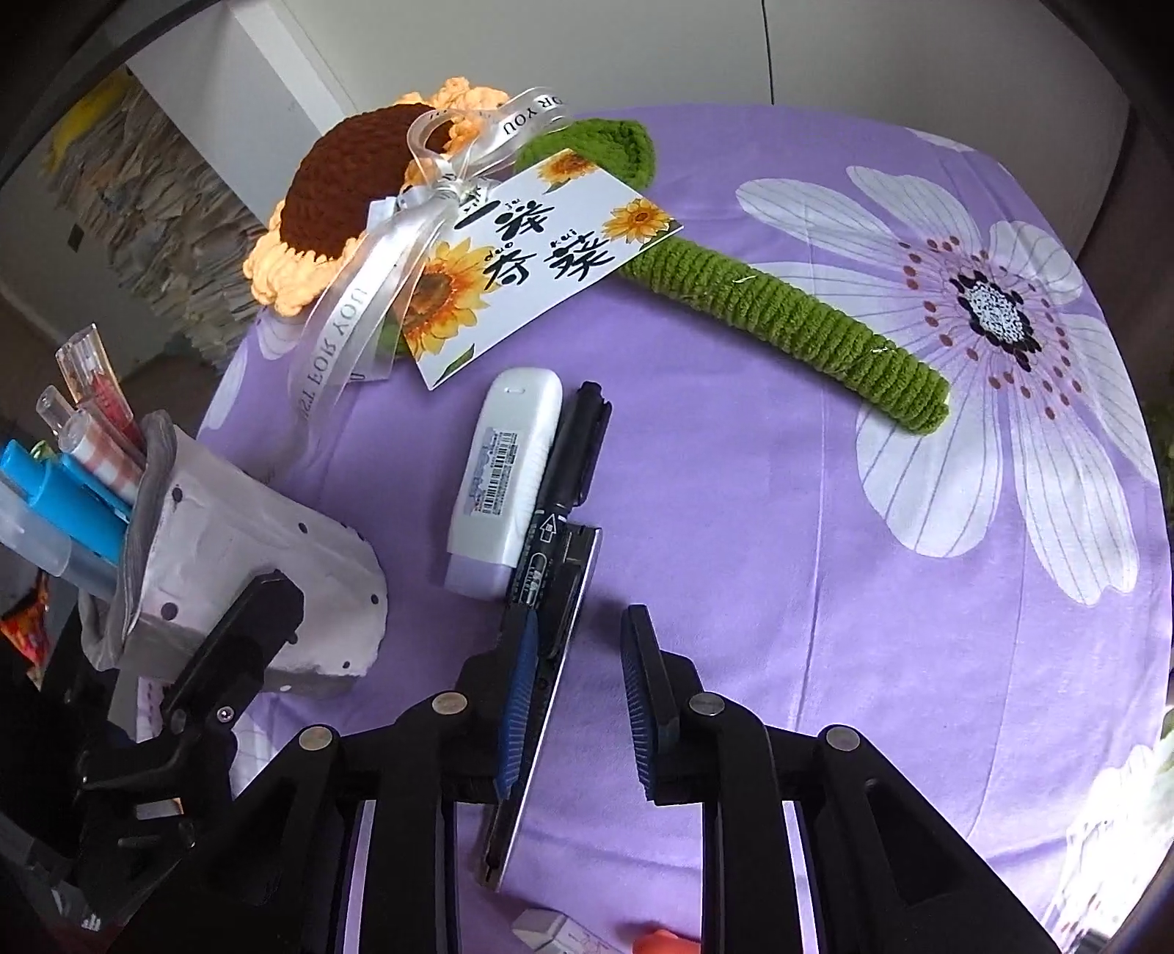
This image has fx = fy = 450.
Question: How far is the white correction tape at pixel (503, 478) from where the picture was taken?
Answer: about 135mm

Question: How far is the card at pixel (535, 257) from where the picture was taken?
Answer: about 151mm

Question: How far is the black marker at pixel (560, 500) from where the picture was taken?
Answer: about 136mm

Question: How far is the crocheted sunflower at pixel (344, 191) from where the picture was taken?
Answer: about 178mm

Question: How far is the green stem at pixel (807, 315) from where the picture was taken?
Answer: about 123mm

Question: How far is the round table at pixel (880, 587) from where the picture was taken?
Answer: about 110mm

